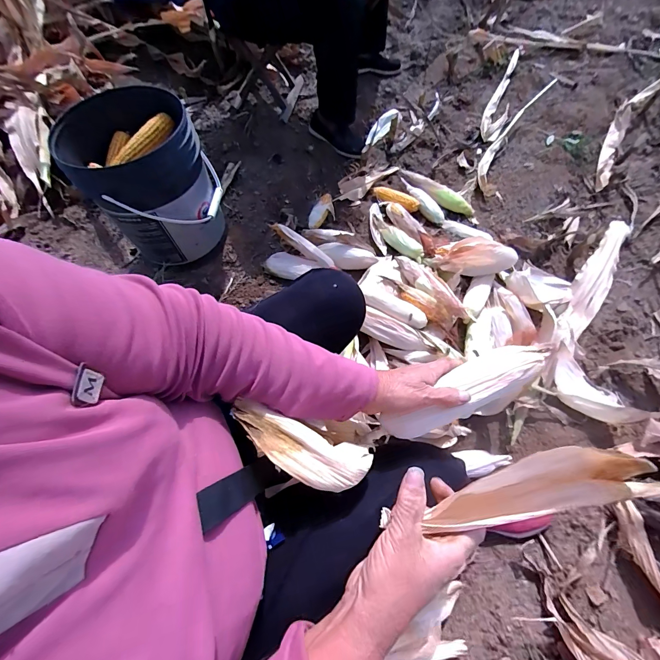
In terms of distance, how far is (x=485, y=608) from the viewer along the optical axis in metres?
0.704

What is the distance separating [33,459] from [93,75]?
1.726m

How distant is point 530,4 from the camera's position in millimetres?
1768

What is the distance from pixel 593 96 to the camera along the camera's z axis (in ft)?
4.677

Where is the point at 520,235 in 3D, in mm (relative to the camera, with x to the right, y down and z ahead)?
(602, -300, 1067)

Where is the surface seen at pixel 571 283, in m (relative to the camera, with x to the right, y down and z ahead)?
(0.729, -0.142, 1.023)

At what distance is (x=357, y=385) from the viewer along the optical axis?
37.3 centimetres

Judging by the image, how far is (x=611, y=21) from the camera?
1.638m

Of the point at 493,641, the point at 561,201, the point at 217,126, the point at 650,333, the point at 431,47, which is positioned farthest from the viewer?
the point at 431,47

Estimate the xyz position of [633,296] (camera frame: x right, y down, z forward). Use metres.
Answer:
(0.896, -0.101, 1.000)

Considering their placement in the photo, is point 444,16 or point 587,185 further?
point 444,16

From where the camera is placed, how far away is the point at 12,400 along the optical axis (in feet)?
0.533

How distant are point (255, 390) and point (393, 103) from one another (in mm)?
1564

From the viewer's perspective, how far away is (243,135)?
1.247 meters

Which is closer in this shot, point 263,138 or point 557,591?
point 557,591

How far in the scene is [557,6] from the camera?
1.747 meters

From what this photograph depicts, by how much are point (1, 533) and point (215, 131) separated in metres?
1.443

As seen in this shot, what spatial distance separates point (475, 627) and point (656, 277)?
1.087 metres

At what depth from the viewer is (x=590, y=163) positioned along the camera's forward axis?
4.102 feet

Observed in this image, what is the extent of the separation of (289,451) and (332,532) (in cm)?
11.4

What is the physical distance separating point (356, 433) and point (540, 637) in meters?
0.643

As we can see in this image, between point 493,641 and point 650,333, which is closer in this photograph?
point 493,641

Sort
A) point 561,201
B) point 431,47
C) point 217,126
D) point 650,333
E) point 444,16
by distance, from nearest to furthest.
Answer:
point 650,333 < point 561,201 < point 217,126 < point 431,47 < point 444,16
